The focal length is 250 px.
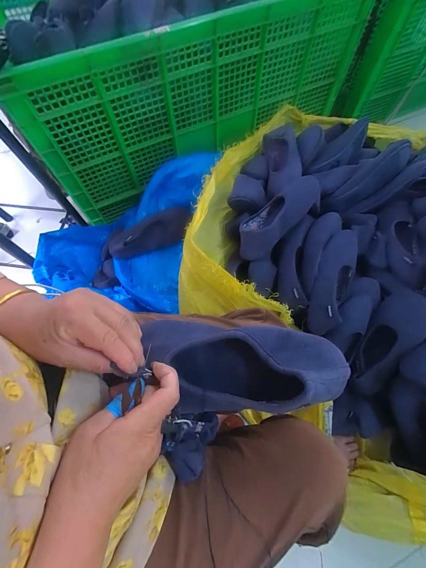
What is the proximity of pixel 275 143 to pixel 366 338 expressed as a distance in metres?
0.600

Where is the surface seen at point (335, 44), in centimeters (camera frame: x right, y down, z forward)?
(37.8, -74.0, 77.8)

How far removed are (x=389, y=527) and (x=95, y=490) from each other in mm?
670

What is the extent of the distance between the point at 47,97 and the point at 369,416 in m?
1.058

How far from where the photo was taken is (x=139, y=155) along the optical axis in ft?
2.548

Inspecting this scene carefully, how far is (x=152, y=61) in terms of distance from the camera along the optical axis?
0.593 meters

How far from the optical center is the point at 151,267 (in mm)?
760

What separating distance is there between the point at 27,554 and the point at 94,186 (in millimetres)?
829

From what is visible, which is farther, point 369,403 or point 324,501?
point 369,403

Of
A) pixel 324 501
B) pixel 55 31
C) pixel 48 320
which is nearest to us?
pixel 48 320

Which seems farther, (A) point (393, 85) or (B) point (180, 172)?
(A) point (393, 85)

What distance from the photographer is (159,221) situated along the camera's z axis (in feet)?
2.552

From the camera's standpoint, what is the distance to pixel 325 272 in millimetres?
592

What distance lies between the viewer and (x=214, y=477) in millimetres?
272

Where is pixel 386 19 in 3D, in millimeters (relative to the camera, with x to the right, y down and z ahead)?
(588, -897, 856)

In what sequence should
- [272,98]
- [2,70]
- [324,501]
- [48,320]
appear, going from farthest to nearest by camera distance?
[272,98] > [2,70] > [324,501] > [48,320]

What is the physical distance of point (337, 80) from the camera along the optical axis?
886 millimetres

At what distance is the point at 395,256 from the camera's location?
0.649 metres

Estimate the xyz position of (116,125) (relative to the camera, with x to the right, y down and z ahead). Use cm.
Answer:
(-25.9, -42.7, 67.8)

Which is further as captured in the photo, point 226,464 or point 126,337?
point 226,464

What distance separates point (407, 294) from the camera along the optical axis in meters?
0.591

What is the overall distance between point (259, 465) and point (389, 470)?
49.8cm

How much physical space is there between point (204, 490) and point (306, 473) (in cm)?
11.0
